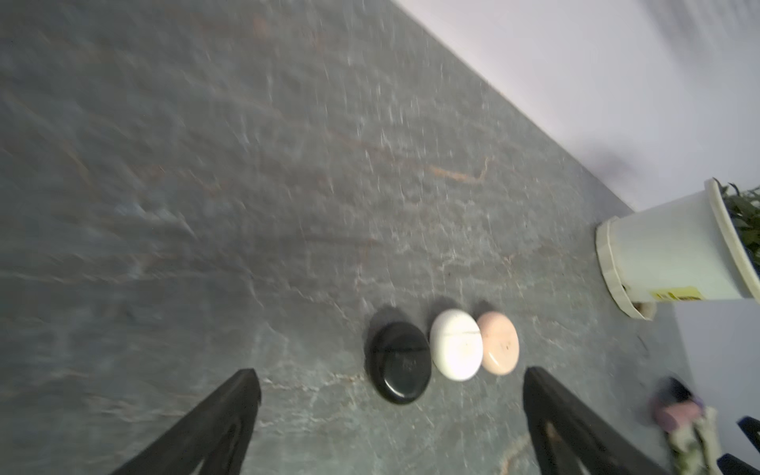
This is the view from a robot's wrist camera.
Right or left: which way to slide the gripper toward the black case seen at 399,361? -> Looks like right.
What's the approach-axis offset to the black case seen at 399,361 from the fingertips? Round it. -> Close to 6 centimetres.
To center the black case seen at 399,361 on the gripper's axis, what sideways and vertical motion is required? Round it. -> Shift 1 centimetre to the right and 6 centimetres down.
